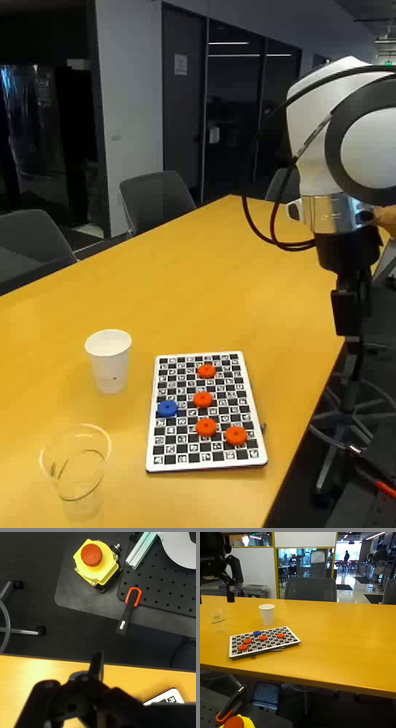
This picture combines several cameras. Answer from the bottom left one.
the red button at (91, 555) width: 4 cm
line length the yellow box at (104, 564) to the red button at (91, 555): 3 cm
